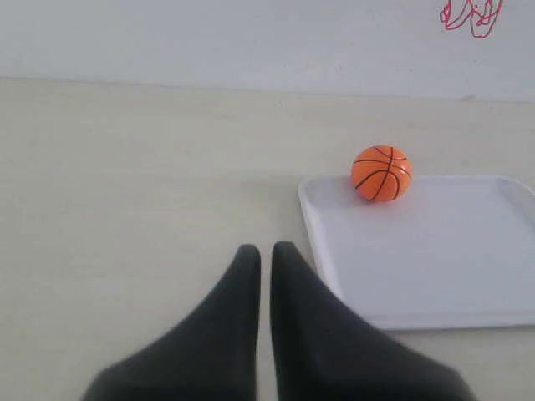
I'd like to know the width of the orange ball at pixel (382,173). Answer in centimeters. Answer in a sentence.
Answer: The width across the orange ball at pixel (382,173) works out to 6.1 centimeters.
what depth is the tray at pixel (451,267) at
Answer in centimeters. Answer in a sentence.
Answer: From the lens, the tray at pixel (451,267) is about 37.1 centimeters away.
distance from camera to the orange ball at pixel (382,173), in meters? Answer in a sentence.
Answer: From the lens, the orange ball at pixel (382,173) is about 0.409 meters away.
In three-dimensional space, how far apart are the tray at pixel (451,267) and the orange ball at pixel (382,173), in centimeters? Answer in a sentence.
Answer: The 3D distance between the tray at pixel (451,267) and the orange ball at pixel (382,173) comes to 10.6 centimeters.
